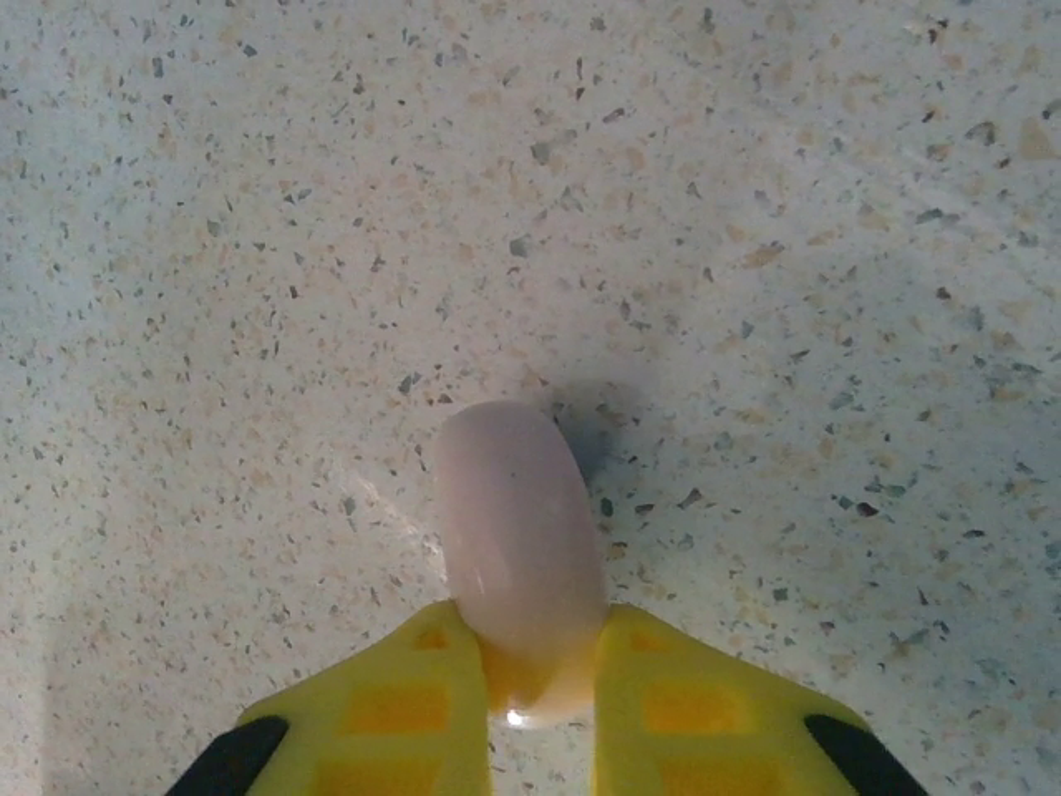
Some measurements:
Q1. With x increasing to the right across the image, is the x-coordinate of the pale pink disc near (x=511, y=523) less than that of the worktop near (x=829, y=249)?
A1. yes

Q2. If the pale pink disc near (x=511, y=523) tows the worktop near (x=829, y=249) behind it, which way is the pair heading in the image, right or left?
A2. left

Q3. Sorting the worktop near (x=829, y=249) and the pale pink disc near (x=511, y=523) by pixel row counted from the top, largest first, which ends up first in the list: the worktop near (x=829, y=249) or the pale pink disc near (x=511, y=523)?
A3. the pale pink disc

